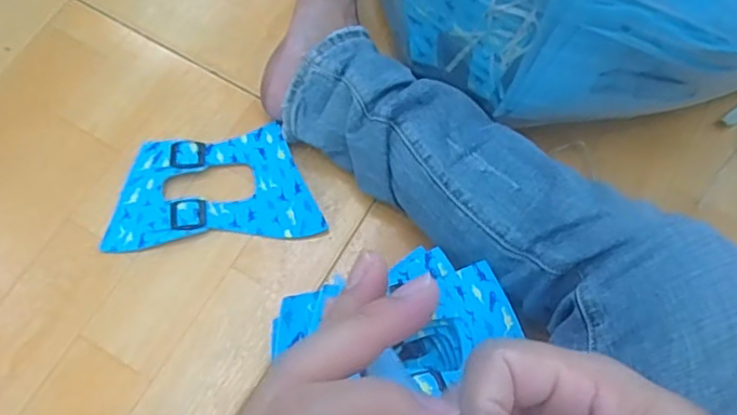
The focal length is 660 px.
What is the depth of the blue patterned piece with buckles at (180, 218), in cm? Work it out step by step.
Endpoints: (98, 245), (328, 227)
Actual span: about 21.6 cm
Span in pixels = sqrt((328 - 98)^2 + (245 - 227)^2) = 231 px
Depth = focal length * actual span / span in pixels = 660 * 21.6 / 231 = 61.7 cm
